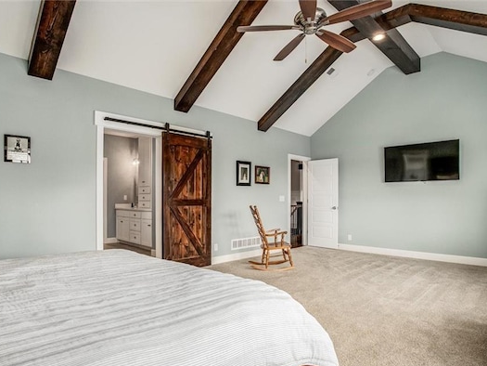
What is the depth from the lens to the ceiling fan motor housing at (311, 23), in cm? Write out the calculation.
Edges: (294, 18), (326, 18)
Real span parallel to the image plane ≈ 32.9 cm
Span in the image = 326 - 294 = 32 px
Focal length ≈ 300 px
Depth = focal length × real span / span in the image = 300 × 32.9 / 32 = 308.4 cm
